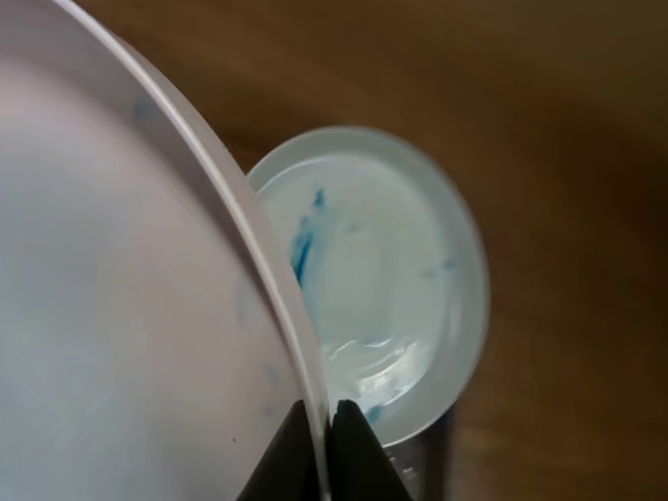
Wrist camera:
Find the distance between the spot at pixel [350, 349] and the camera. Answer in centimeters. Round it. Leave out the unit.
31

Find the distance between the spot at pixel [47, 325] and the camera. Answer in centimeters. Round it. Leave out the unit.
13

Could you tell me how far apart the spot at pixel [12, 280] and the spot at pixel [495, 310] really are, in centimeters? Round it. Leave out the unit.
34

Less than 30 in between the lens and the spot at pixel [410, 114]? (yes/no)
Yes.

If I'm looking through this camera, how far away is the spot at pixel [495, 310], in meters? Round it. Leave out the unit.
0.40

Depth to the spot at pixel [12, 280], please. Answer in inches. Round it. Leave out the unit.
5

